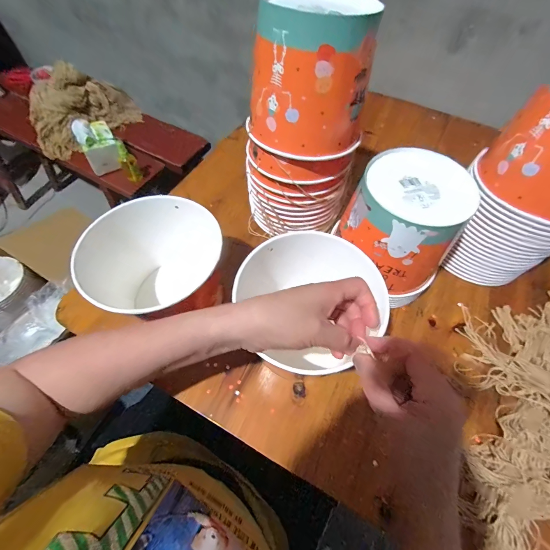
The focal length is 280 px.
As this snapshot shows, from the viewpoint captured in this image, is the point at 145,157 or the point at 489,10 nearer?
the point at 489,10

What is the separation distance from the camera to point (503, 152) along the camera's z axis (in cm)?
34.7

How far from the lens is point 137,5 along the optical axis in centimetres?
94.0

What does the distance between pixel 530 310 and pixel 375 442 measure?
0.327m

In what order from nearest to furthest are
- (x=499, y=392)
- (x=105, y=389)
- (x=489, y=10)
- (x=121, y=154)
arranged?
(x=105, y=389) → (x=499, y=392) → (x=489, y=10) → (x=121, y=154)

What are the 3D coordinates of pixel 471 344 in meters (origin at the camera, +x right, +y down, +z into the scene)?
(0.287, 0.101, 0.410)

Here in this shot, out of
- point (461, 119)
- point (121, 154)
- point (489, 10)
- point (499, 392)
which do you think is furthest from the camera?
point (121, 154)

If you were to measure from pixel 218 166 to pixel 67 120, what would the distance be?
0.665 m

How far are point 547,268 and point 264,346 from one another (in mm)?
516

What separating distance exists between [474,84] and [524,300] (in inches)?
21.40

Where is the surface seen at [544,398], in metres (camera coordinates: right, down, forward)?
(0.339, 0.156, 0.352)

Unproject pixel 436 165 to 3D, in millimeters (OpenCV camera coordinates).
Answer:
(205, -138, 355)

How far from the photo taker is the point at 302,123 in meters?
0.330

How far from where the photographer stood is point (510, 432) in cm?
33.7

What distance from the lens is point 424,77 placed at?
0.693 meters

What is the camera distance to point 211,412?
0.361 m

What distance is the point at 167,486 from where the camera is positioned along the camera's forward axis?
0.827ft

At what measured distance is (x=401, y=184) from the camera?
343mm

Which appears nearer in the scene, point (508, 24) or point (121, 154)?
point (508, 24)

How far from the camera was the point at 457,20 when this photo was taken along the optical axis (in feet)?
1.999

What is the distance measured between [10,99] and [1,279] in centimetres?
87.2

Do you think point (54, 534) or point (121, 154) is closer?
point (54, 534)

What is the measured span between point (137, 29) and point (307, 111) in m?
1.108
